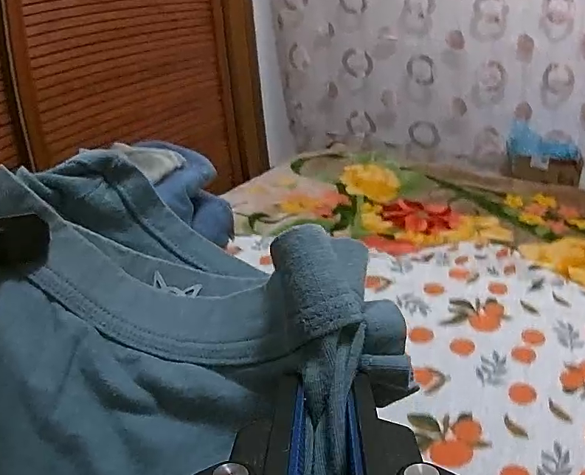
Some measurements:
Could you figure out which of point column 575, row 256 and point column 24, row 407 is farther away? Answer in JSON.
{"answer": "point column 575, row 256"}

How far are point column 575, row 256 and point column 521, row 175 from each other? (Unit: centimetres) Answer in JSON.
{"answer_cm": 81.9}

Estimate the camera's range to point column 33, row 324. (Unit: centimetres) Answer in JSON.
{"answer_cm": 15.3}

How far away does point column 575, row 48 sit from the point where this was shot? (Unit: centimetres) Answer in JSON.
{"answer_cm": 159.7}

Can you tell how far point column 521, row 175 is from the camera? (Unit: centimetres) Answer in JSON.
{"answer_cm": 169.9}

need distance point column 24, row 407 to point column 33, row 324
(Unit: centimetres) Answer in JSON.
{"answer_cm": 3.1}

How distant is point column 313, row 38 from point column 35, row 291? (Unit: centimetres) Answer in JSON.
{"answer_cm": 226.7}

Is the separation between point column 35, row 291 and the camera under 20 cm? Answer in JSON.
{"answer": true}

